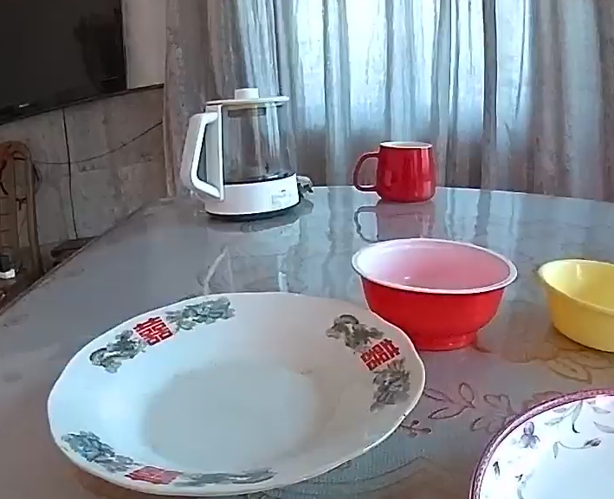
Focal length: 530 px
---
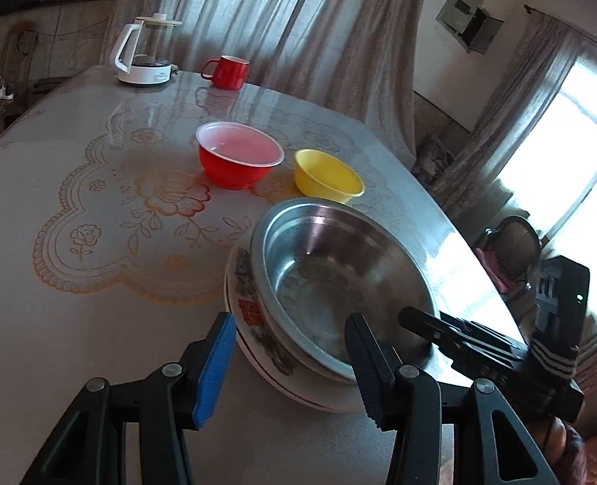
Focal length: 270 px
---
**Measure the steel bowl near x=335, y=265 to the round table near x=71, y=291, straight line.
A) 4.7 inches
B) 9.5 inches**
B) 9.5 inches

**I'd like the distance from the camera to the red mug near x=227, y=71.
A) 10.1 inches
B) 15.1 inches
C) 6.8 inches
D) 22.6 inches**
D) 22.6 inches

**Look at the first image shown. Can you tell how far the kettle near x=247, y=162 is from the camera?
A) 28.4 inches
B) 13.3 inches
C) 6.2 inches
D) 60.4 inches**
A) 28.4 inches

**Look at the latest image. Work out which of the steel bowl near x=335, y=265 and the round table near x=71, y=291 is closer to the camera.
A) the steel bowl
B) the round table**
B) the round table

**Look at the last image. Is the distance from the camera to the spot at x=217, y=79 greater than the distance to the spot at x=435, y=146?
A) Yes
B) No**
B) No

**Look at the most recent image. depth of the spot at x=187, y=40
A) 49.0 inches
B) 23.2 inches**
A) 49.0 inches

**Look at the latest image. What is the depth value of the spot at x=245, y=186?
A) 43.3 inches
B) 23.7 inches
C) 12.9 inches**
C) 12.9 inches

